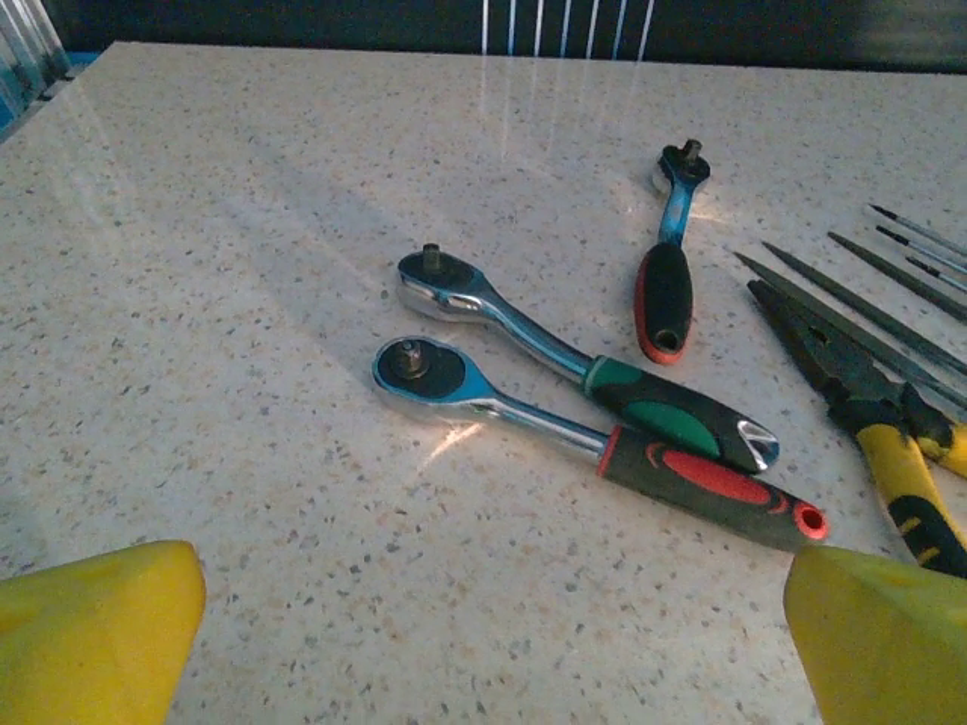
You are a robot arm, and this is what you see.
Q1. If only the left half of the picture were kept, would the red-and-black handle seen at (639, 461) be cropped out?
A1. yes

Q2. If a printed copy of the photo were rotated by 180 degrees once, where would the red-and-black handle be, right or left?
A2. left

